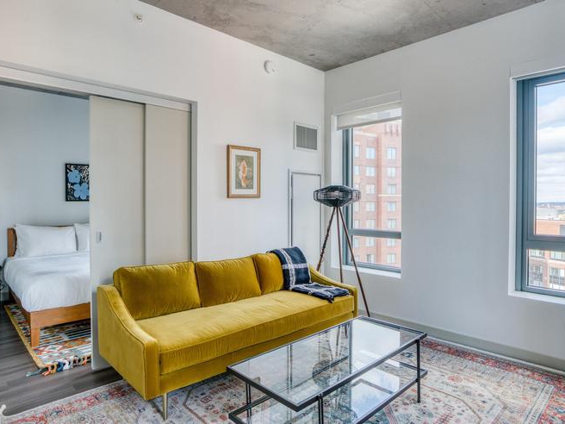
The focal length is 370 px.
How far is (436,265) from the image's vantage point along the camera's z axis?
12.1 ft

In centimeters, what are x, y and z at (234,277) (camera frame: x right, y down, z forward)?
(-44, 61, 337)

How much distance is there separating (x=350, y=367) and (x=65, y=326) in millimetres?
3353

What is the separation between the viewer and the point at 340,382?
1.93 m

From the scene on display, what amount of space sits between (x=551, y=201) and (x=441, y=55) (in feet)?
5.56

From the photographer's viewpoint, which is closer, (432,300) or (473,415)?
(473,415)

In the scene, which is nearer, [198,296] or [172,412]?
[172,412]

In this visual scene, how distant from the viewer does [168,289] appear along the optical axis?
9.60 ft

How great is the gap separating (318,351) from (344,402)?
338mm

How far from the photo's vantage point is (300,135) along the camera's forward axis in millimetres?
4440

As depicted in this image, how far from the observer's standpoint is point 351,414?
215 cm

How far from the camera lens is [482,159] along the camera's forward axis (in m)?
3.38

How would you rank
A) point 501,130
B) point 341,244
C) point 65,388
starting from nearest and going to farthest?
1. point 65,388
2. point 501,130
3. point 341,244

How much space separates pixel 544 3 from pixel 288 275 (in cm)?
323

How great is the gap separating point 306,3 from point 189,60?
1153mm

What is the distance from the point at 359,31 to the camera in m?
3.56

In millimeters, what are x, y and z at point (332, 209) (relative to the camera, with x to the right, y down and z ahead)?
(631, -28, 4604)

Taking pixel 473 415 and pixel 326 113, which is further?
pixel 326 113

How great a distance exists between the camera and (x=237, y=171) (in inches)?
149

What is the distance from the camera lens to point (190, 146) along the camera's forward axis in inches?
139

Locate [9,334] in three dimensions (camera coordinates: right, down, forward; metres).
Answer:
(-2.77, 1.24, 3.68)

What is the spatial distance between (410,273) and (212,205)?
85.8 inches

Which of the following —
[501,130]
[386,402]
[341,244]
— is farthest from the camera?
[341,244]
